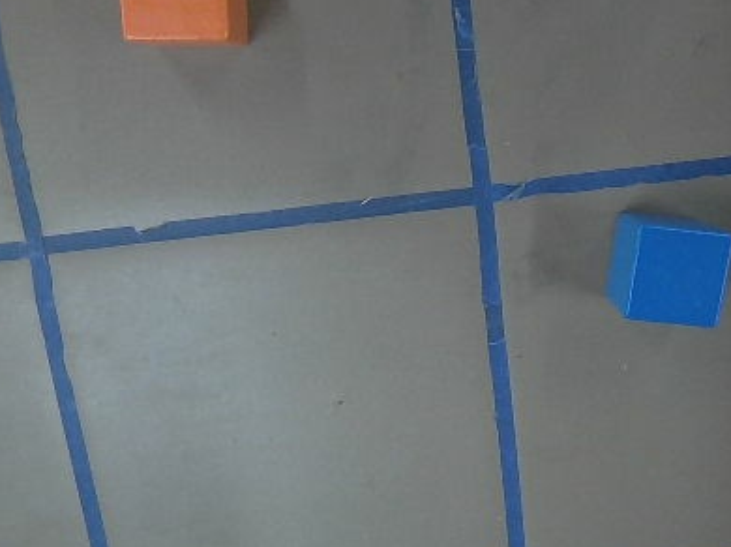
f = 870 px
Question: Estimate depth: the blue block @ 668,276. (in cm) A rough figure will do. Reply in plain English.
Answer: From where the picture was taken, the blue block @ 668,276 is about 44cm away.

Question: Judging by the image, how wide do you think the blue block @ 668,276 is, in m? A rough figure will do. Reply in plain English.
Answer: To grasp the blue block @ 668,276, the gripper must open about 0.06m.

